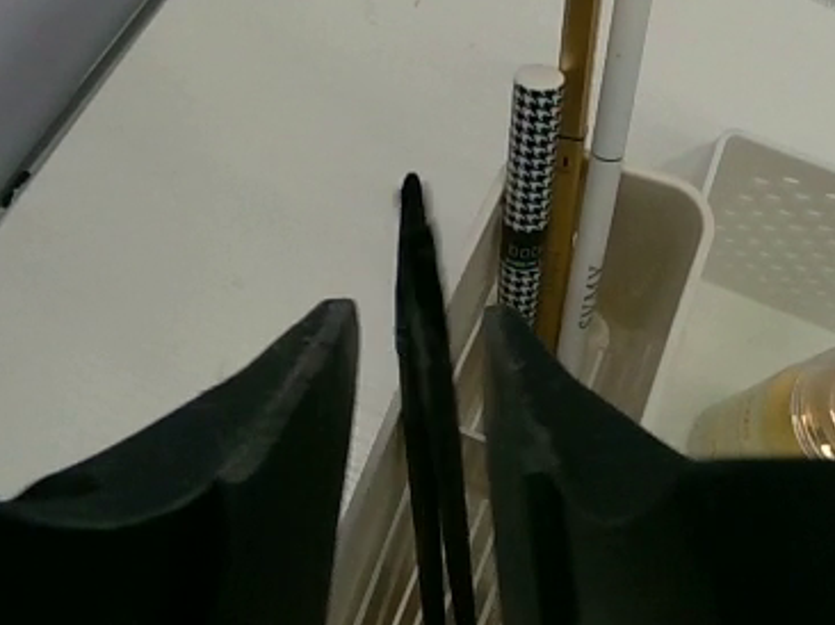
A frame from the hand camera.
In this shot, the vertical image direction of the gold pencil at (580, 46) with respect to the houndstooth-patterned pencil at (534, 185) is up.
Compared with the jaws, the white pencil at (626, 96) is further to the right in the image.
To align with the gripper, the houndstooth-patterned pencil at (534, 185) must be shifted in the image frame to the left.
The sideways direction that takes the gripper away from the gold pencil at (580, 46) is left.
